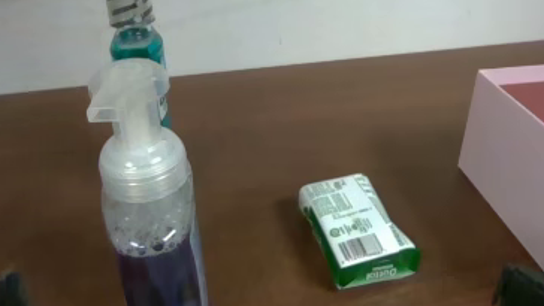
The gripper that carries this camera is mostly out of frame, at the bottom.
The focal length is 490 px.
Prompt: Are my fingertips within 20 centimetres of the teal Listerine mouthwash bottle seen at (136, 41)?
Response: no

